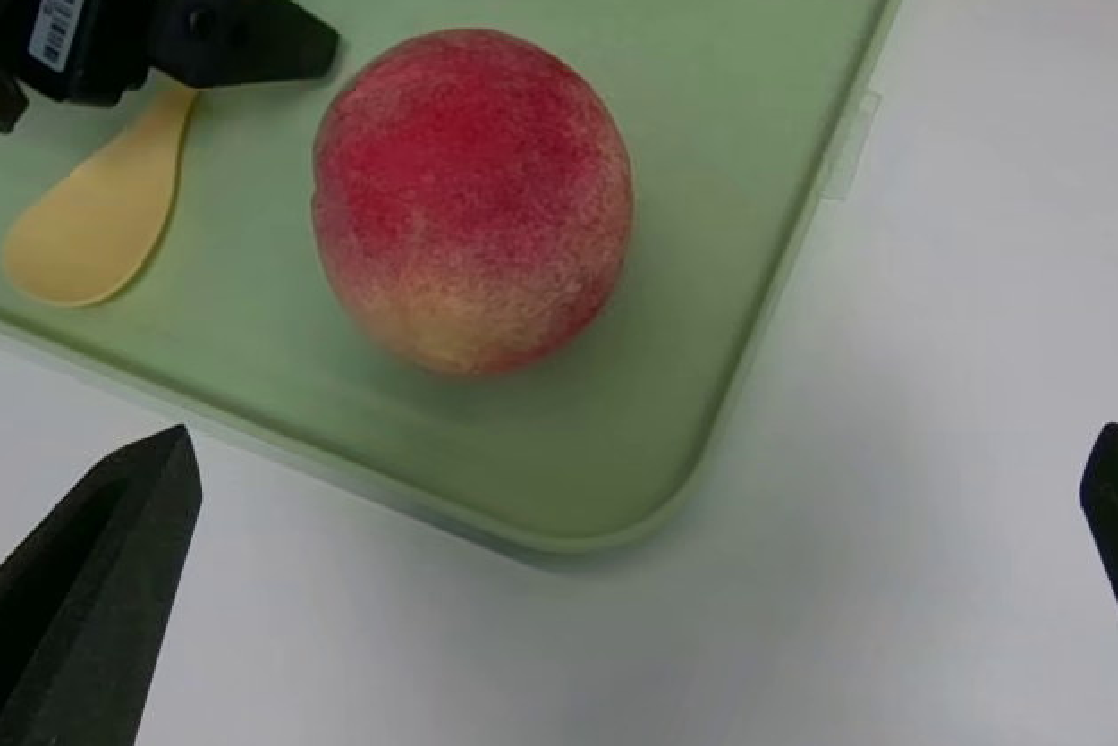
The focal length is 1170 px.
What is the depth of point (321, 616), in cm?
29.1
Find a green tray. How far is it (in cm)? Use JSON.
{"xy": [721, 43], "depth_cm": 30.1}
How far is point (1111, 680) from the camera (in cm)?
25.4
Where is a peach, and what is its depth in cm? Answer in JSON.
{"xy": [467, 145], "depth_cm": 23.0}
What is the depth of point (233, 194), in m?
0.318
